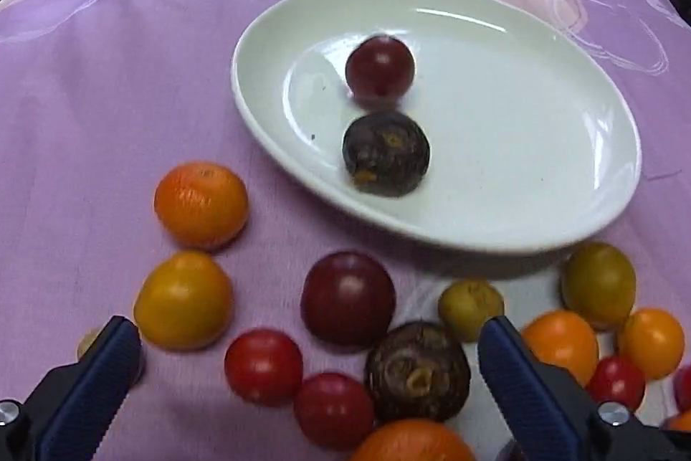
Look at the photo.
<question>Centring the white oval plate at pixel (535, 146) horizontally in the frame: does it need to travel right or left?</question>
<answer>Left.</answer>
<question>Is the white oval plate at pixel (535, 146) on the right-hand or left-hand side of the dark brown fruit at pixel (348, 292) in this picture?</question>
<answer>Right.</answer>
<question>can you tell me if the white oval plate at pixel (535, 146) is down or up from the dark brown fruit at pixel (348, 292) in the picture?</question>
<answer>Up.</answer>
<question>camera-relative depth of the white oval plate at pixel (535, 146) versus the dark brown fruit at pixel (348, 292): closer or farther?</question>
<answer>Farther.</answer>
